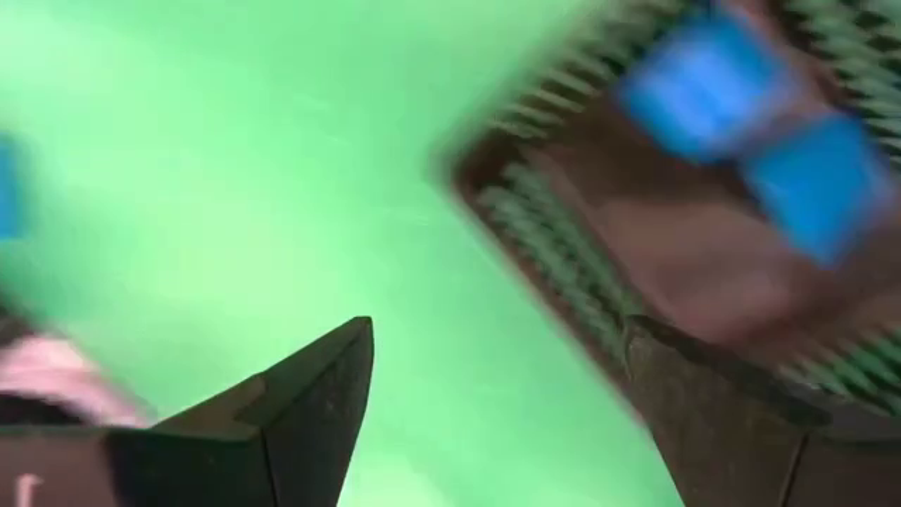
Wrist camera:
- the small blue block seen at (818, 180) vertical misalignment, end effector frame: 3.1 centimeters up
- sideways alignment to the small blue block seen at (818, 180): 9.2 centimeters right
